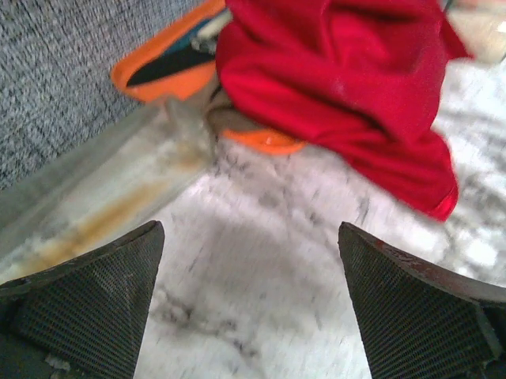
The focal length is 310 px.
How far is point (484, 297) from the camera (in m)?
0.060
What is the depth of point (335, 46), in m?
0.265
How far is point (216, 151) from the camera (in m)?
0.270
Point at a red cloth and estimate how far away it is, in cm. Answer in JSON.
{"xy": [341, 74], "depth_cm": 20.2}
